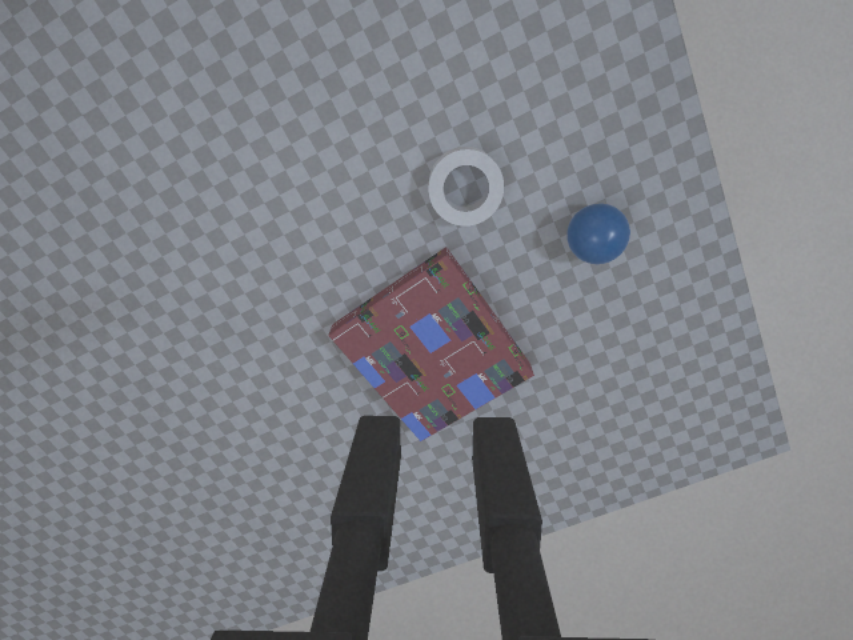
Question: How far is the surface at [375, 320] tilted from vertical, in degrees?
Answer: About 90°.

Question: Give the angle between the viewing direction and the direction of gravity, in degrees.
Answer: About 24°.

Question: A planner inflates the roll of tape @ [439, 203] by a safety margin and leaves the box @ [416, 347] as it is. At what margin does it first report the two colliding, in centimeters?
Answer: About 2.2 cm.

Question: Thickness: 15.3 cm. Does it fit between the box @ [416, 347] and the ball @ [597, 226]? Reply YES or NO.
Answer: NO.

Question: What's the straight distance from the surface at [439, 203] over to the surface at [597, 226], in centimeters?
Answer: About 10.9 cm.

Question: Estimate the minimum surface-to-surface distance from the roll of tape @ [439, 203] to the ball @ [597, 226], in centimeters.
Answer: About 5.2 cm.

